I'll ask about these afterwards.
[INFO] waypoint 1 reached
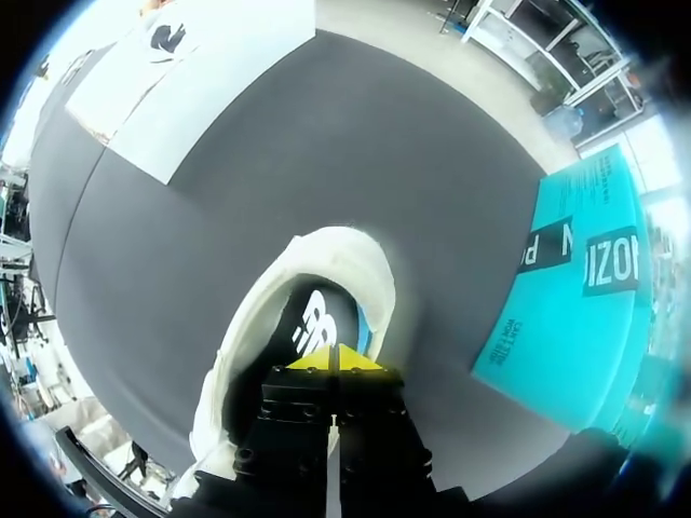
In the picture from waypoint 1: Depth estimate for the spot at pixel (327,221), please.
0.193 m.
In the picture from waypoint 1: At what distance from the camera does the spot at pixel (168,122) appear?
0.188 m.
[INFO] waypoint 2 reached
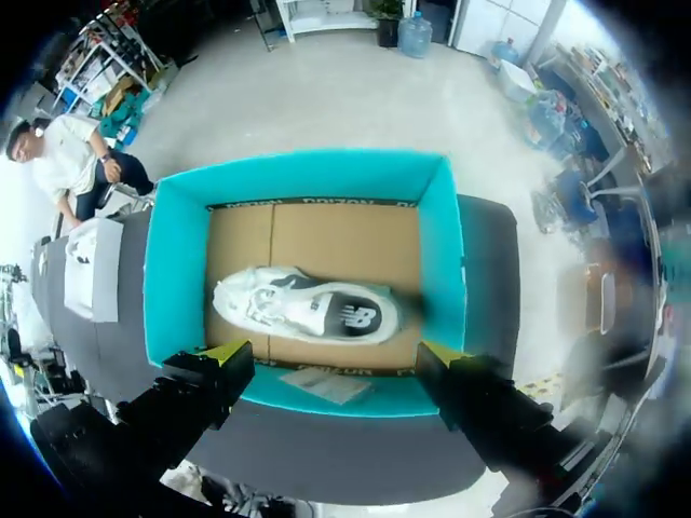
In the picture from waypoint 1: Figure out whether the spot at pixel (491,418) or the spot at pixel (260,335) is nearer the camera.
The spot at pixel (260,335).
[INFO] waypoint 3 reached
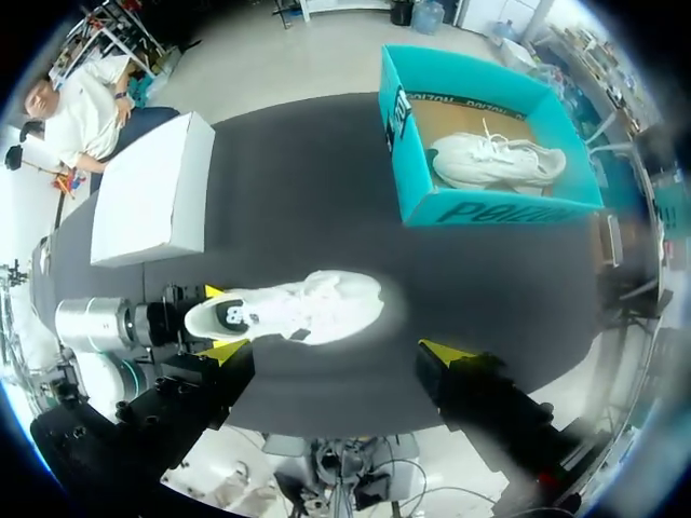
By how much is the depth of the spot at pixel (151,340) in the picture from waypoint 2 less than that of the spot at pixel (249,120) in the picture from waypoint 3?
0.174 m.
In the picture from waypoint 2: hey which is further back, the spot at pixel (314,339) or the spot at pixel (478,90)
The spot at pixel (478,90).
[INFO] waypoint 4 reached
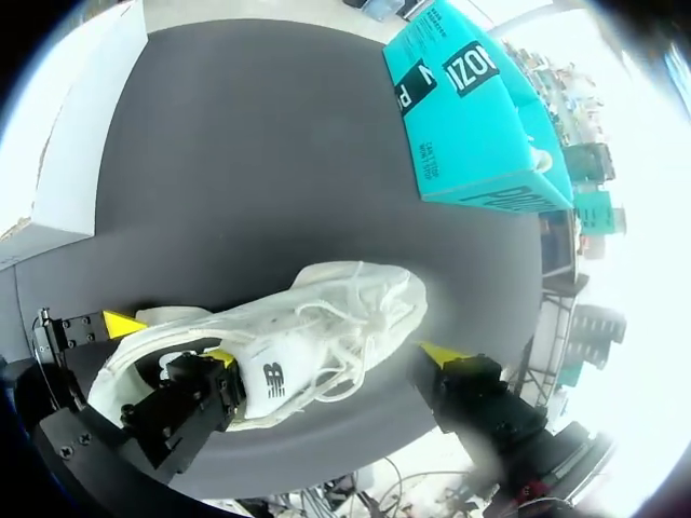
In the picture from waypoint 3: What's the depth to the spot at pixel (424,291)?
0.357 m.
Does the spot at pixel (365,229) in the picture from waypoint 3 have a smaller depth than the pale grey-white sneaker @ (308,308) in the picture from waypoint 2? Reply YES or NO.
NO.
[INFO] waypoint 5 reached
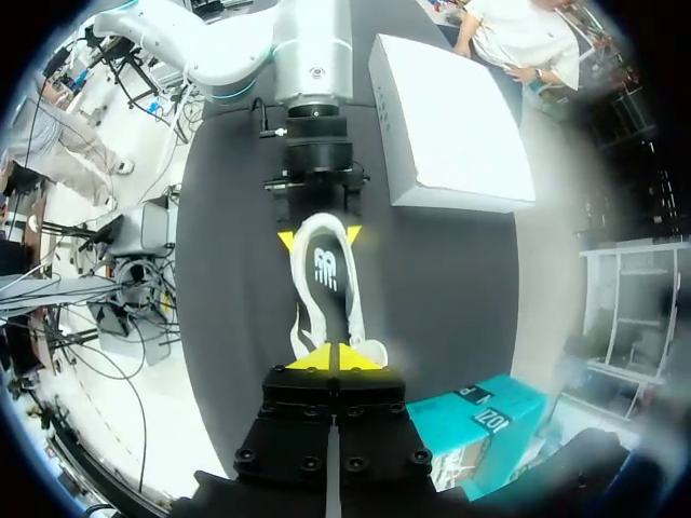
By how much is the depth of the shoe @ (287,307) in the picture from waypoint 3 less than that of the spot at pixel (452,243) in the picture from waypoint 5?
0.097 m.
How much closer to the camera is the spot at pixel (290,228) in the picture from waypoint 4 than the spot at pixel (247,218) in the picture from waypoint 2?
0.181 m.
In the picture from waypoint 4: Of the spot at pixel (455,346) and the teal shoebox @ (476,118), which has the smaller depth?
The teal shoebox @ (476,118).
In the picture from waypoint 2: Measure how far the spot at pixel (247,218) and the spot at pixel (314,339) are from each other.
0.253 m.
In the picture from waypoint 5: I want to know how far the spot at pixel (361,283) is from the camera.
0.365 m.
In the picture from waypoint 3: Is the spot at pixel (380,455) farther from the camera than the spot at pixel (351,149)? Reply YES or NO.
YES.
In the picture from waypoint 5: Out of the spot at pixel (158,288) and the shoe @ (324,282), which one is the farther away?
The spot at pixel (158,288).
